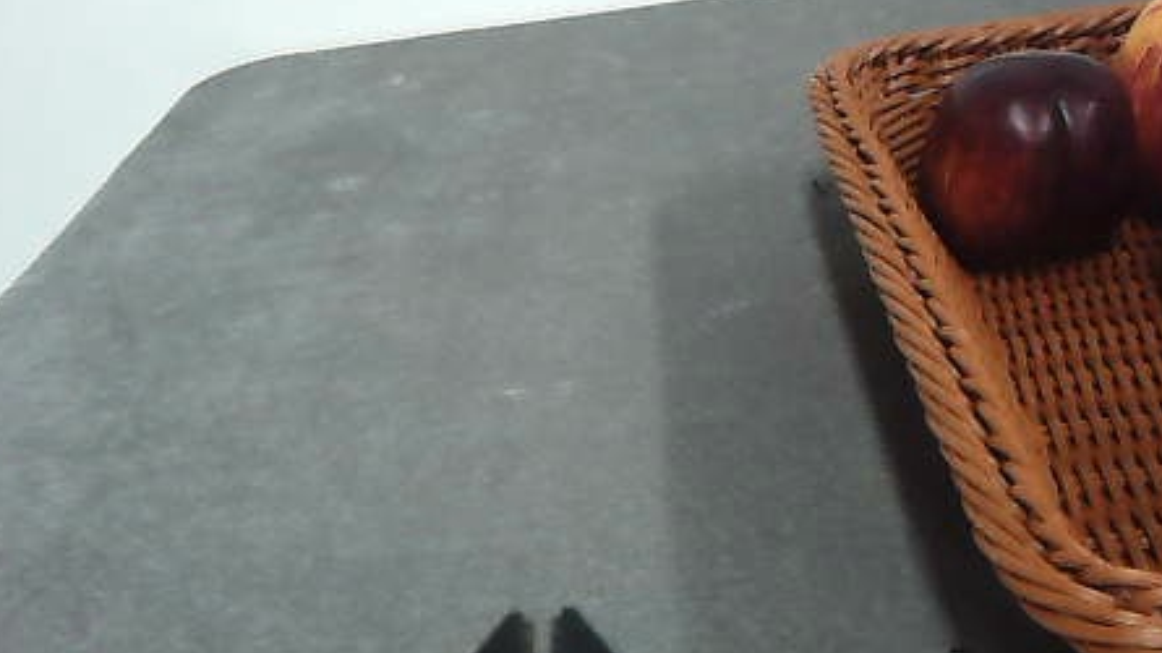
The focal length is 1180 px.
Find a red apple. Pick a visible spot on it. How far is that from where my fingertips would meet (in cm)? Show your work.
Where the fingertips would meet: at (553, 646), depth ≈ 12.3 cm
Red apple: at (1027, 158), depth ≈ 34.2 cm
Forward = object depth − fingertip depth = 34.2 − 12.3 = 21.9 cm
Right of the fingertips ≈ 13.8 cm
Down from the fingertips ≈ -8.8 cm
Total distance = √(forward² + right² + down²) = √(21.9² + 13.8² + (-8.8)²) = 27.3 cm
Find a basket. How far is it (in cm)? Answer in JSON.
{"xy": [1095, 406], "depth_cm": 31.1}
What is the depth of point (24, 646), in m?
0.314
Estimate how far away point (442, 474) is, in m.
0.350
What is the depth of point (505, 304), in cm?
43.0
